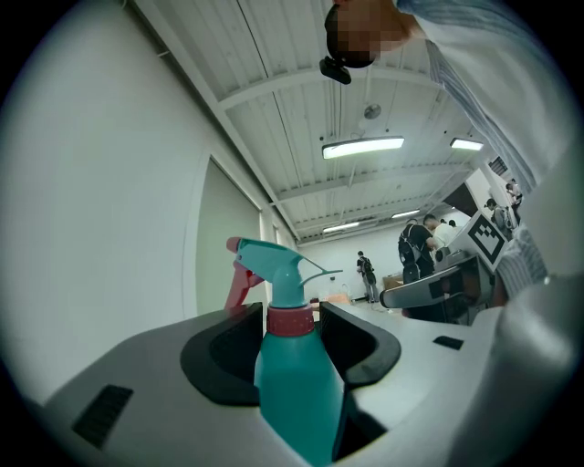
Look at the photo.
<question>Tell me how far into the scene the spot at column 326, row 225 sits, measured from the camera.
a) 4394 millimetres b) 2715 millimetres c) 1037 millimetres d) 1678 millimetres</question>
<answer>a)</answer>
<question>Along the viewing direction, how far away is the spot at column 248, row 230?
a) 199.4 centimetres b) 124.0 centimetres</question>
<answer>a)</answer>
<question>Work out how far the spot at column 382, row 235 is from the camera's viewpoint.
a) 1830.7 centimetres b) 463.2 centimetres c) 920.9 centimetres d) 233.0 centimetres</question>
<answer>b)</answer>
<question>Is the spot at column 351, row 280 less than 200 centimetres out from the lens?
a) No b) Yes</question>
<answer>a)</answer>
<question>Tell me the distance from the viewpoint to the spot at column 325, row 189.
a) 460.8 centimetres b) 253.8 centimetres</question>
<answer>b)</answer>
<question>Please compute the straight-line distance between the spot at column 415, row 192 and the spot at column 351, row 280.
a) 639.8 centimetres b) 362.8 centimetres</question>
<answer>b)</answer>
